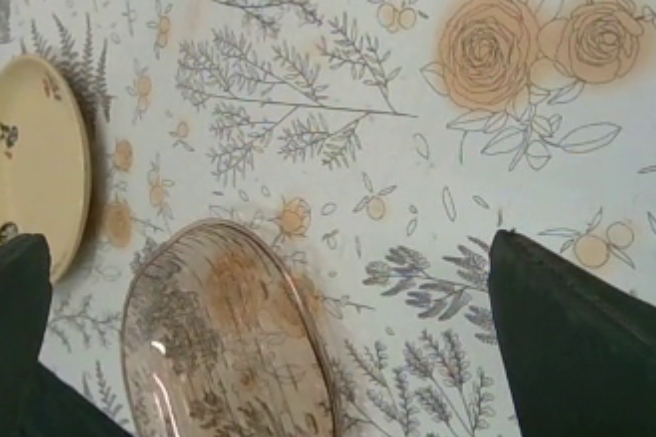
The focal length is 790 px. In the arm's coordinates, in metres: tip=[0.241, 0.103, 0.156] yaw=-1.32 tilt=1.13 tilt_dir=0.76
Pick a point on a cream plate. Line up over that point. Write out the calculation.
Cream plate: pixel (32, 140)
Where the gripper would land: (600, 220)
Error right in the picture ~ -0.379 m
Error up in the picture ~ 0.039 m
Picture right, in the arm's axes = (cos(yaw), sin(yaw)) = (cos(-1.32), sin(-1.32)) = (0.248, -0.969)
Picture up, in the arm's axes = (-sin(yaw), cos(yaw)) = (0.969, 0.248)
Move = error right * picture right + error up * picture up = -0.379 * (0.248, -0.969) + 0.039 * (0.969, 0.248) = (-0.056, 0.377) m
Target = tip + move = (0.241, 0.103) + (-0.056, 0.377) = (0.185, 0.480) m
Distance to move = sqrt((-0.056)**2 + 0.377**2) = 0.381 m
Lined up before moving (within 0.02 m)? 0.381 >= 0.02, so no
